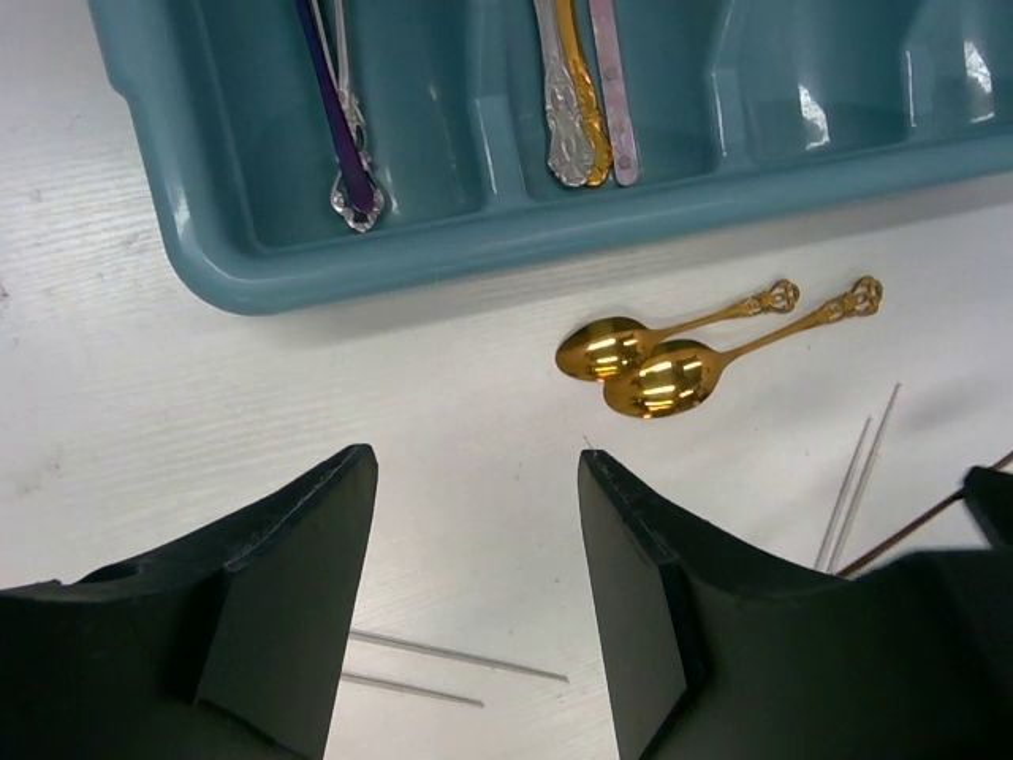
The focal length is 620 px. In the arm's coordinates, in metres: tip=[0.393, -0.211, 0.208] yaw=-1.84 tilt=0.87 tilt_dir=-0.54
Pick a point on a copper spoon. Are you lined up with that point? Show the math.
Copper spoon: at (610, 347)
Going straight down, the gripper lands at: (387, 403)
Gap right in the image ~ 0.122 m
Gap up in the image ~ 0.029 m
Image right, in the arm's axes = (cos(yaw), sin(yaw)) = (cos(-1.84), sin(-1.84)) = (-0.266, -0.964)
Image up, in the arm's axes = (-sin(yaw), cos(yaw)) = (0.964, -0.266)
Move = gap right * image right + gap up * image up = 0.122 * (-0.266, -0.964) + 0.029 * (0.964, -0.266) = (-0.004, -0.125) m
Goal = tip + move = (0.393, -0.211) + (-0.004, -0.125) = (0.389, -0.336) m
Distance to move = sqrt((-0.004)**2 + (-0.125)**2) = 0.125 m
Lined up (within 0.02 m)? 0.125 >= 0.02, so no
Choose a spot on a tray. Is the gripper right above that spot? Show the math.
Tray: at (776, 106)
Going straight down, the gripper lands at: (387, 403)
Gap right in the image ~ 0.220 m
Gap up in the image ~ 0.169 m
Image right, in the arm's axes = (cos(yaw), sin(yaw)) = (cos(-1.84), sin(-1.84)) = (-0.266, -0.964)
Image up, in the arm's axes = (-sin(yaw), cos(yaw)) = (0.964, -0.266)
Move = gap right * image right + gap up * image up = 0.220 * (-0.266, -0.964) + 0.169 * (0.964, -0.266) = (0.104, -0.257) m
Goal = tip + move = (0.393, -0.211) + (0.104, -0.257) = (0.497, -0.468) m
Distance to move = sqrt(0.104**2 + (-0.257)**2) = 0.277 m
Lined up (within 0.02 m)? 0.277 >= 0.02, so no
